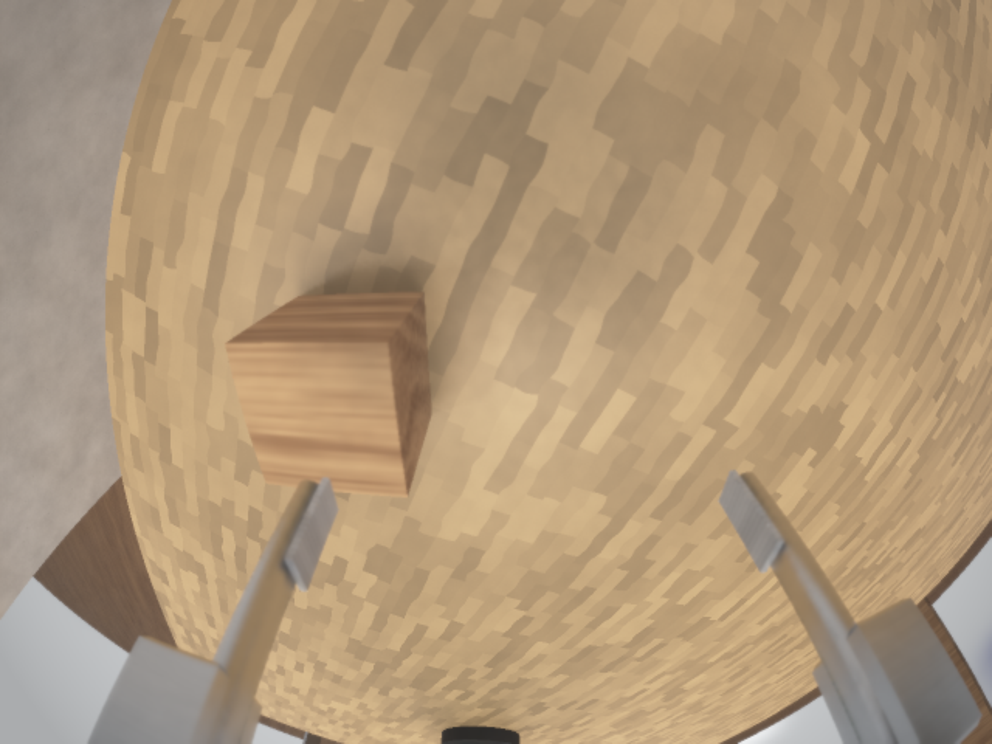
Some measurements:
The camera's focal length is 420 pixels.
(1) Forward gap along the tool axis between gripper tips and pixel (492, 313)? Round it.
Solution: 8 cm.
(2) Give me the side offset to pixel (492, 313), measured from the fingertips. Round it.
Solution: Left by 1 cm.
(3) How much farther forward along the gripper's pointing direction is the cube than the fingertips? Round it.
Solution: 3 cm.
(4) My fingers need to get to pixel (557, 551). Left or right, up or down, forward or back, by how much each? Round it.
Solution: Right by 2 cm, then down by 11 cm, then forward by 8 cm.
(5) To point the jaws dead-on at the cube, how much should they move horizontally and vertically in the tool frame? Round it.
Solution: Left by 5 cm, then up by 1 cm.
